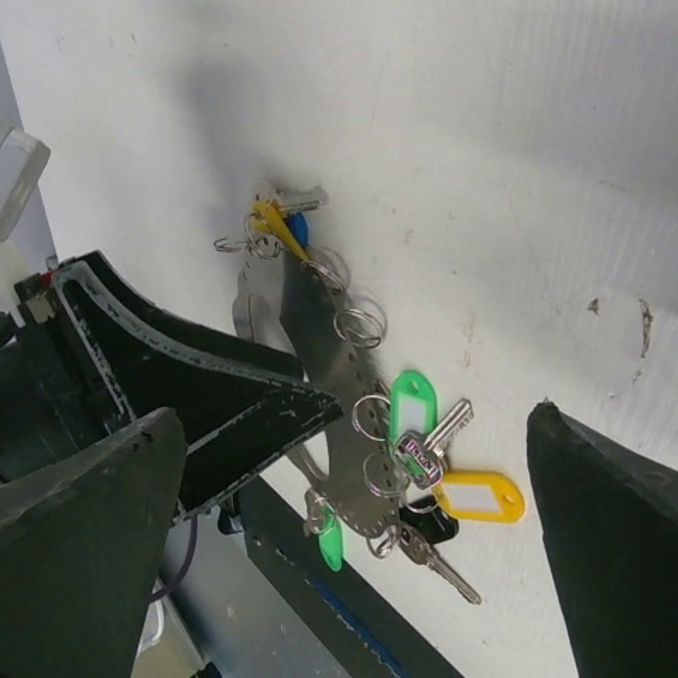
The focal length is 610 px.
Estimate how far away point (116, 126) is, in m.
0.41
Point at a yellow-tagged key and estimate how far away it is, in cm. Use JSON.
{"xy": [476, 495], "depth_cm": 25.2}
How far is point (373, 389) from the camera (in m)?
0.28
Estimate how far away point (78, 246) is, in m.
0.59
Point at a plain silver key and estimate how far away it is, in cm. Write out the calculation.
Position in the image: (418, 550)
Opposite edges: (401, 532), (473, 604)
Span in pixels = √((473 - 401)² + (604 - 532)²) = 102 px
Real span ≈ 4.7 cm
Depth = focal length × real span / span in pixels = 610 × 4.7 / 102 = 28.1 cm
